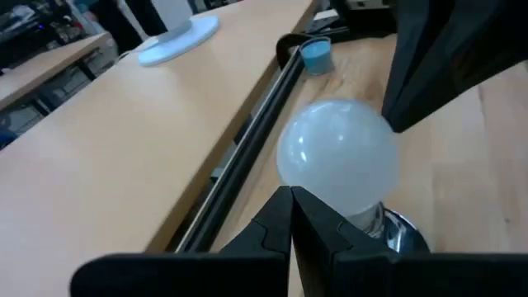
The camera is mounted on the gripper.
Input: will need to grip the blue cap at (315, 56), how wide is it
Output: 4.5 centimeters
Input: What is the direct line distance between the blue cap at (315, 56) and the bulb at (337, 157)?
Output: 34.9 centimeters
Input: Does the bulb at (337, 157) or the blue cap at (315, 56) sit farther from the camera?
Output: the blue cap
